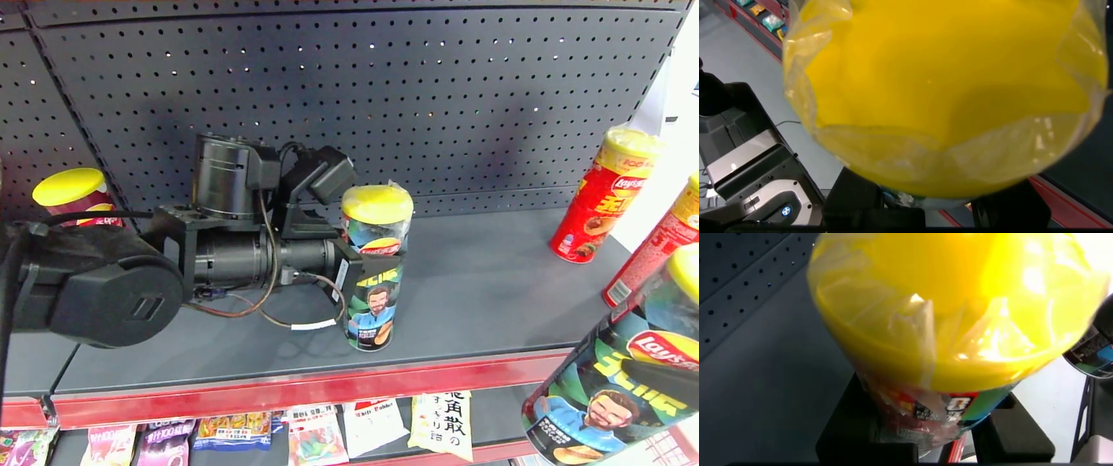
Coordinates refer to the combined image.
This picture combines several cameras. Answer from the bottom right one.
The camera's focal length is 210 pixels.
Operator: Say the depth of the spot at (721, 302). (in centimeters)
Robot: 24.2 centimeters.
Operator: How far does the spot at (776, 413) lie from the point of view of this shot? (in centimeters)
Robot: 22.9 centimeters.
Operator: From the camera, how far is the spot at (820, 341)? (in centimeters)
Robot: 27.5 centimeters.
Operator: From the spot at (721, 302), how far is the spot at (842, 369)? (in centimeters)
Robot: 15.7 centimeters.
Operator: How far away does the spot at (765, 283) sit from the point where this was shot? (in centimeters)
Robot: 28.5 centimeters.
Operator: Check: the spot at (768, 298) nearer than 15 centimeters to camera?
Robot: No.
